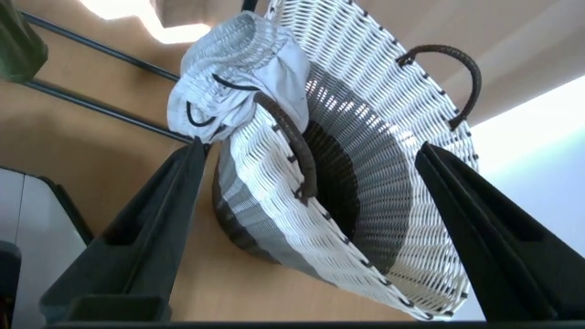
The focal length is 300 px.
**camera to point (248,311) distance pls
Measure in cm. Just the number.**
70.8

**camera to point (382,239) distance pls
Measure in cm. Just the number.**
59.8

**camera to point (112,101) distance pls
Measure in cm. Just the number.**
72.1

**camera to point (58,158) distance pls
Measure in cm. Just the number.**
64.8

